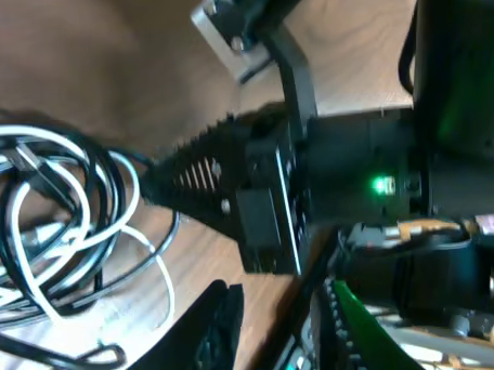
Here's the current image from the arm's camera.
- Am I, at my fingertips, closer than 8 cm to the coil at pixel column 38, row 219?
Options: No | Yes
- No
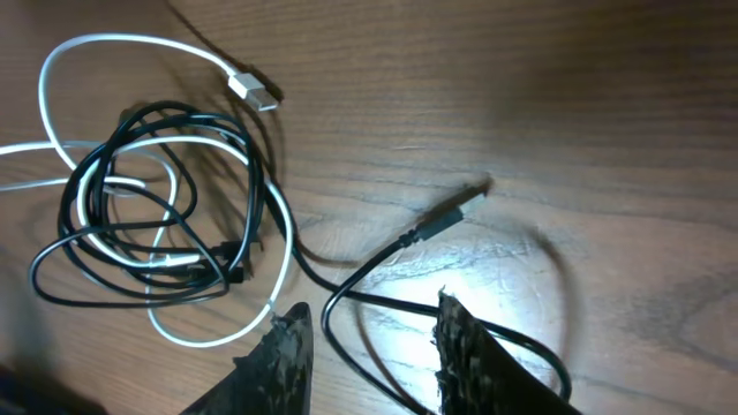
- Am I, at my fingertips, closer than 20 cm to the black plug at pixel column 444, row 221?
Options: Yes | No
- Yes
